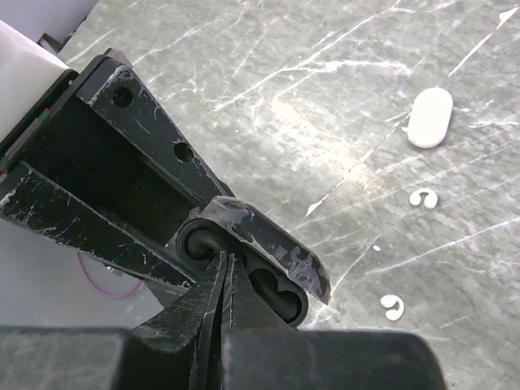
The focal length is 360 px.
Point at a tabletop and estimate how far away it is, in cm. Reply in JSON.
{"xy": [308, 75], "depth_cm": 46.8}
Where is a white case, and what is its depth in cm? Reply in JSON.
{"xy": [428, 116], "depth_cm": 39.3}
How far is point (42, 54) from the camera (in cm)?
14.0
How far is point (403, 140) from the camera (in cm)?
42.2
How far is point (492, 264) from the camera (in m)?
0.377
